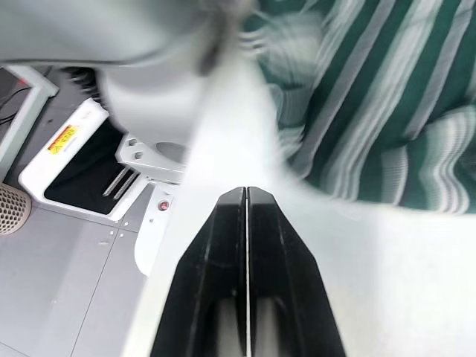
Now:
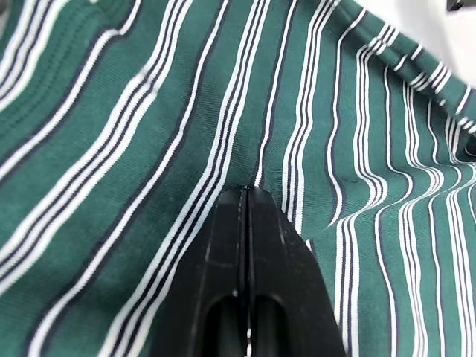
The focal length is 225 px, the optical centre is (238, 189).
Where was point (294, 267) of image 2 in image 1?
on the gripper
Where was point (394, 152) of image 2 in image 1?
out of view
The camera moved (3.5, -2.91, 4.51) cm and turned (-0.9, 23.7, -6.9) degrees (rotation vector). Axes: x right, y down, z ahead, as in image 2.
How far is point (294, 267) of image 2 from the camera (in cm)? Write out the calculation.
Same point in image 1: it moves with the camera, so can't triangulate
Depth ~ 5.7 cm
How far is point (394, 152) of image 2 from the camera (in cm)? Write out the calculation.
Same point in image 1: out of view, so can't triangulate
Depth ~ 13.9 cm
